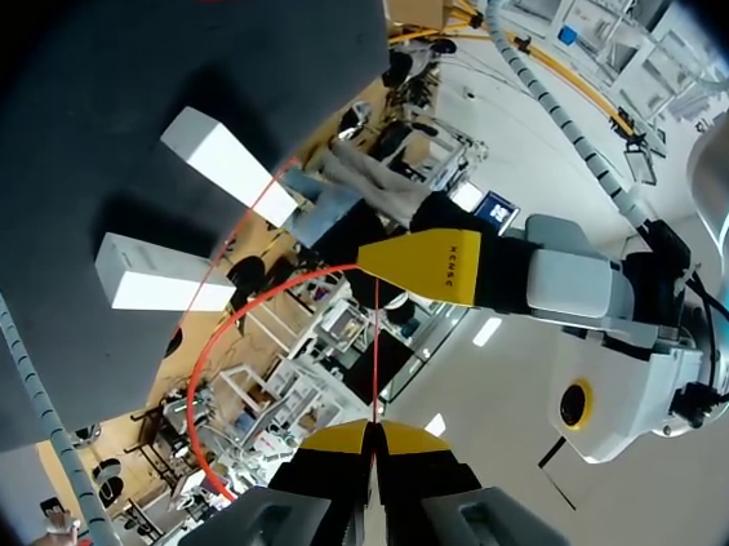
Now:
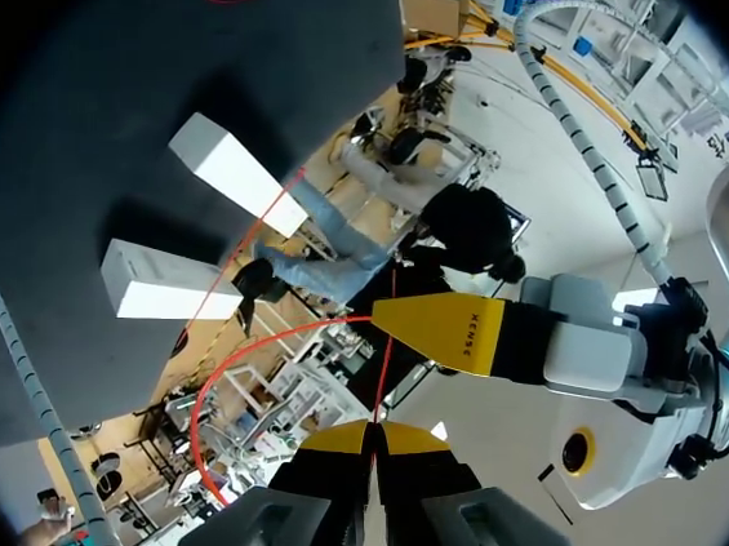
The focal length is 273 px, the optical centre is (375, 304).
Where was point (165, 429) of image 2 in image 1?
[164, 432]
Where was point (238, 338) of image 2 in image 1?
[232, 338]
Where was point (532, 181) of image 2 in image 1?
[520, 170]
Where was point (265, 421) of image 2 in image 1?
[262, 420]
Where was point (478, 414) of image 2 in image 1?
[475, 405]
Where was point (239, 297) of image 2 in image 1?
[231, 288]
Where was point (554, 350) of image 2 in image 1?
[534, 276]
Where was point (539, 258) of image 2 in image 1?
hidden
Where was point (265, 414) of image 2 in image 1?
[262, 413]
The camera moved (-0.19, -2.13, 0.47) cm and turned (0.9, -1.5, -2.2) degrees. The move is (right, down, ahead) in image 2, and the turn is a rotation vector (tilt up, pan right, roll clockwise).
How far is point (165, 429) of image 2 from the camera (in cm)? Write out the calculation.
In image 1: (164, 432)
Lens distortion: too large to triangulate
Depth by eye ≈ 186.4 cm
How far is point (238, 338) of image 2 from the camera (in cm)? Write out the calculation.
In image 1: (232, 338)
Lens distortion: too large to triangulate
Depth by eye ≈ 260.1 cm
